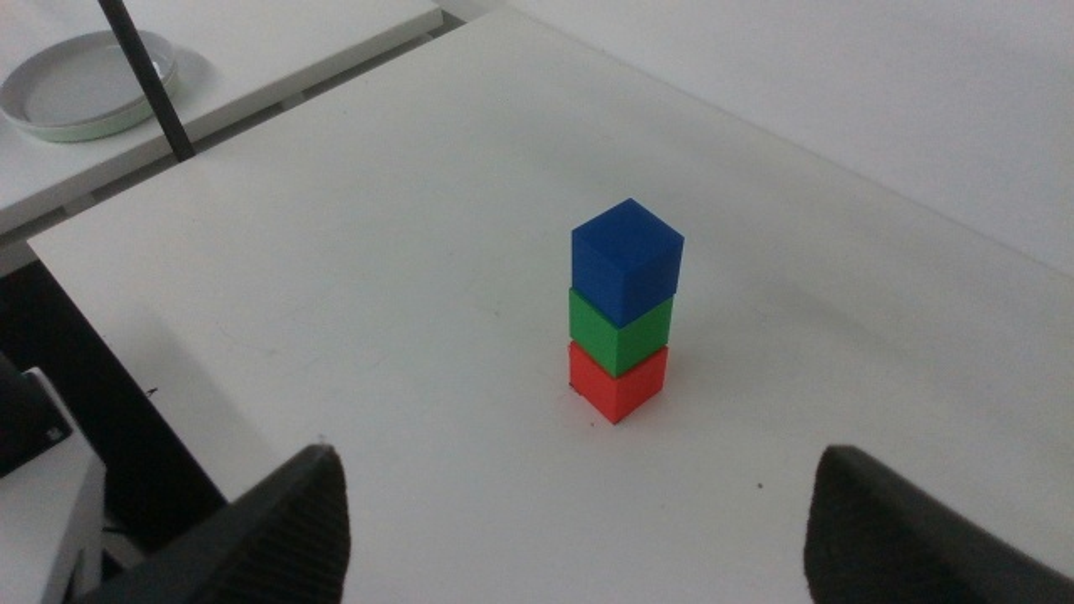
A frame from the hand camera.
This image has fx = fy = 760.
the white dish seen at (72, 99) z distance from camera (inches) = 32.5
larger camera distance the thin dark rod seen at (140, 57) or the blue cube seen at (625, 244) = thin dark rod
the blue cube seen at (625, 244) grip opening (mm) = 71
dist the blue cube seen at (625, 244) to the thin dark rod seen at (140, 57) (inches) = 19.2
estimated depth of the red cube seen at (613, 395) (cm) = 52.6
